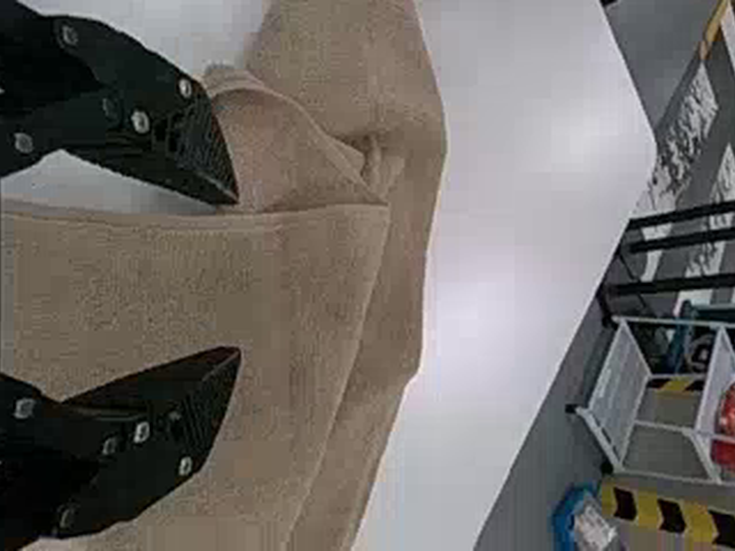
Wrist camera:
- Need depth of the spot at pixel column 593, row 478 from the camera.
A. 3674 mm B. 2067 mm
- B
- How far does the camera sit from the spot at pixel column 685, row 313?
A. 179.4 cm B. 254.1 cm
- B
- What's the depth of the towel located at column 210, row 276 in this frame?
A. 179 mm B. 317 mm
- B
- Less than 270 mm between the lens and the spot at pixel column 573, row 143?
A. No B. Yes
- A
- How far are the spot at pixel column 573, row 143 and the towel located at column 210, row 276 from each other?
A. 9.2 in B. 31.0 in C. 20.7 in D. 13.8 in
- C
